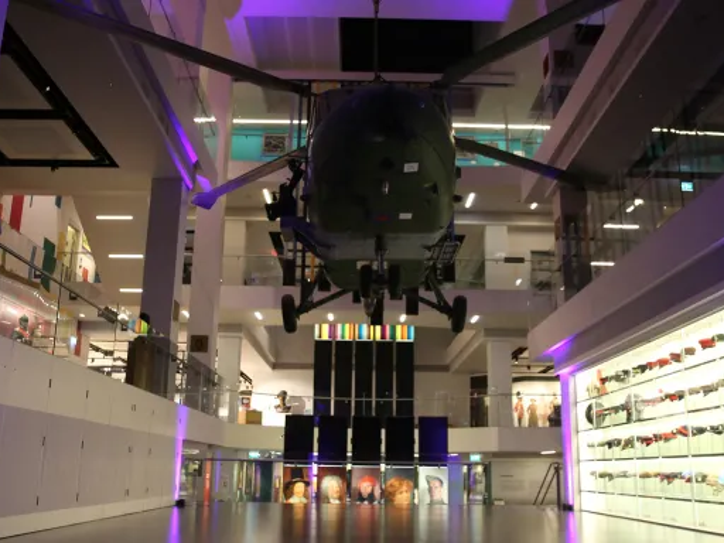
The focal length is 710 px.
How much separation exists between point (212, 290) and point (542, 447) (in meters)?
8.90

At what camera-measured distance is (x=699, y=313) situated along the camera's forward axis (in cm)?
788

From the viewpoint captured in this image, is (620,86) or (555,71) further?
(555,71)

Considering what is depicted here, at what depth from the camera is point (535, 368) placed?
34.5 meters

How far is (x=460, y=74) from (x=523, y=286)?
1352 centimetres

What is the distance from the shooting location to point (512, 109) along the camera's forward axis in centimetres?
2186

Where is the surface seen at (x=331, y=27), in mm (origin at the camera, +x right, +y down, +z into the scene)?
(-783, -6315, 18312)

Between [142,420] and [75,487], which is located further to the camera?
[142,420]

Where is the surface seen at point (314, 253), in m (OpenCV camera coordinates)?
(-0.50, -0.19, 7.52)

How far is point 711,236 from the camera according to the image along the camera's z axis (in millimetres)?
6619

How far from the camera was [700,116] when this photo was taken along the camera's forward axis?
7543 millimetres

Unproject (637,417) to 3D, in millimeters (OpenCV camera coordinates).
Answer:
(4073, 2167, 10396)

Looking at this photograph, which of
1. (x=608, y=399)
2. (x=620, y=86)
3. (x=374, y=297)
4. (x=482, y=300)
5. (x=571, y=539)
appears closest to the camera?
(x=571, y=539)

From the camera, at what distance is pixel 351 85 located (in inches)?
278

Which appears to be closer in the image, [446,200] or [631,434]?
[446,200]

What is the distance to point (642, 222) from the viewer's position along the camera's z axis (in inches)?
348

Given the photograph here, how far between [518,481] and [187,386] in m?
13.3

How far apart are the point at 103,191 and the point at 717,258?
38.4 feet

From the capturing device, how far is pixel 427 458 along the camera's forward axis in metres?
15.7

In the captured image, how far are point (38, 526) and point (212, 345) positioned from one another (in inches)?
395

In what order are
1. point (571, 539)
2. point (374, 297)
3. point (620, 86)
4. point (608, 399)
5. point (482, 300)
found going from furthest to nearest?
point (482, 300) > point (608, 399) > point (620, 86) > point (374, 297) > point (571, 539)

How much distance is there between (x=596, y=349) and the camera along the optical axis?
10.9 meters

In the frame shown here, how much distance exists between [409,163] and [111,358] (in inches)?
198
